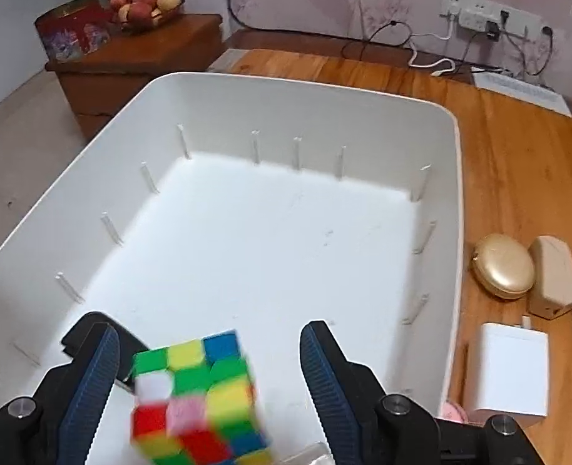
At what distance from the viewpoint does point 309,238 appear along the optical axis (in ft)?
0.97

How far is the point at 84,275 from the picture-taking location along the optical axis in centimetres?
25.9

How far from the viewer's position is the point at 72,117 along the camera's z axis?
167.8cm

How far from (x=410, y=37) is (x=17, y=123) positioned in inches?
78.25

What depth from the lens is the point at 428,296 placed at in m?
0.21

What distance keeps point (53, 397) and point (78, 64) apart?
1.25 meters

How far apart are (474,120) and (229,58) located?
3.137 ft

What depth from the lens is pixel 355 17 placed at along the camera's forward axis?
1.16m

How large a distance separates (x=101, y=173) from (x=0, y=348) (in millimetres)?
146

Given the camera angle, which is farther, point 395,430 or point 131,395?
point 131,395

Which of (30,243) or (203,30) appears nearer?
(30,243)

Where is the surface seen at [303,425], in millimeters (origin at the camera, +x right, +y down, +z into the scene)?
(14, 111, 205)

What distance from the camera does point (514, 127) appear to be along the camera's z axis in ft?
1.31

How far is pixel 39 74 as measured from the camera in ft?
6.42

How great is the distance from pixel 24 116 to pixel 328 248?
2196 millimetres

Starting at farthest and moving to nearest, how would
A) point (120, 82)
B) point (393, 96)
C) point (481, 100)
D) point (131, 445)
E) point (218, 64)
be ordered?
point (218, 64) > point (120, 82) > point (481, 100) > point (393, 96) > point (131, 445)

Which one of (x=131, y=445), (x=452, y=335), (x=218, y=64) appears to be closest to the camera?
(x=452, y=335)

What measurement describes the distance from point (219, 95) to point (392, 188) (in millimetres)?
166

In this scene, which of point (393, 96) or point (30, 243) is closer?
point (30, 243)

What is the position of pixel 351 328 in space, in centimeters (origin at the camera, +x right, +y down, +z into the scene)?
(4.4, 6.2, 24.6)

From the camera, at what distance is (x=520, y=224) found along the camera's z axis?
30.6 centimetres

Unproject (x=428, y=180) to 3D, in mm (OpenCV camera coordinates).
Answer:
(116, -41, 296)

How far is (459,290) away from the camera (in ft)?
0.54
